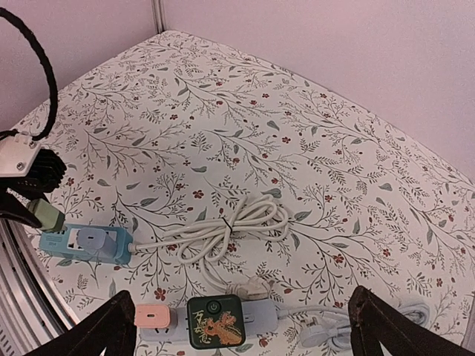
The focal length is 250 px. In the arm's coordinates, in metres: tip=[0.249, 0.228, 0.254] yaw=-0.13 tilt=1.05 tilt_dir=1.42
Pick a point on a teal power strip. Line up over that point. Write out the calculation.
Teal power strip: at (58, 244)
Where the gripper would land: (235, 322)
Error right in the picture: about -0.270 m
Error up in the picture: about 0.088 m
Picture right, in the arm's axes = (cos(yaw), sin(yaw)) = (cos(-0.13), sin(-0.13)) = (0.992, -0.130)
Picture up, in the arm's axes = (-sin(yaw), cos(yaw)) = (0.130, 0.992)
Move = error right * picture right + error up * picture up = -0.270 * (0.992, -0.130) + 0.088 * (0.130, 0.992) = (-0.256, 0.122) m
Target = tip + move = (0.249, 0.228) + (-0.256, 0.122) = (-0.007, 0.350) m
Distance to move = sqrt((-0.256)^2 + 0.122^2) = 0.284 m
Lined up to begin with (within 0.02 m)? 0.284 >= 0.02, so no
